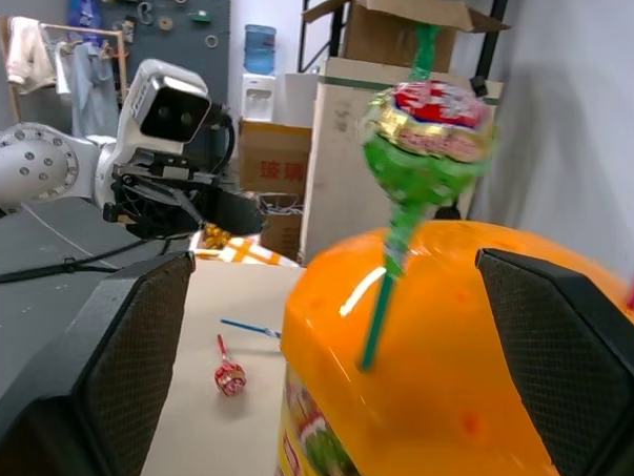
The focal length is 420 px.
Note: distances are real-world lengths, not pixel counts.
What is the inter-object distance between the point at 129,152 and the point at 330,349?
8.46 inches

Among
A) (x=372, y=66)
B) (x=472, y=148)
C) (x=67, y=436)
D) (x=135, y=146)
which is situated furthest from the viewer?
(x=372, y=66)

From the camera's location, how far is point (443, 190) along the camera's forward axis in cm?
10.2

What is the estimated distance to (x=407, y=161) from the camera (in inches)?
3.97

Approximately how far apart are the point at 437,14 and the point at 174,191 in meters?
0.798

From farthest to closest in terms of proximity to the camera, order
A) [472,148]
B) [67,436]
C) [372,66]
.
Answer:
1. [372,66]
2. [472,148]
3. [67,436]

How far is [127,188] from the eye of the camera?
0.922ft

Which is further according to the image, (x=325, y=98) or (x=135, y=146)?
(x=325, y=98)

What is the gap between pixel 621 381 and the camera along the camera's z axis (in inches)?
2.26

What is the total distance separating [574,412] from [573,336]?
1.2 cm

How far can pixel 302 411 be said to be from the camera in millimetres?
161

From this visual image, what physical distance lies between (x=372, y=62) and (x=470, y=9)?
0.841ft

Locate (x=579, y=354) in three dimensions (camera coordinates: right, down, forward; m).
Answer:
(0.042, 0.019, 0.066)

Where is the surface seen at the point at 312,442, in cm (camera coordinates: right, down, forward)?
(-0.1, 7.7, 15.4)

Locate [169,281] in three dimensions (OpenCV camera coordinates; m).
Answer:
(-0.031, 0.009, 0.087)

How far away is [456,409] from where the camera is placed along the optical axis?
0.108 meters

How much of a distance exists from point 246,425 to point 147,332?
0.945 ft

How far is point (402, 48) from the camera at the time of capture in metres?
0.915

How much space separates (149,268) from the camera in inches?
3.25

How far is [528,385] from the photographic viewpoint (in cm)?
8.0

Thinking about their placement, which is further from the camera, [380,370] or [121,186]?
[121,186]

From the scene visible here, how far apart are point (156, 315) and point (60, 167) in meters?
0.302

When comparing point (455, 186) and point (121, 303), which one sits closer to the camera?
point (121, 303)
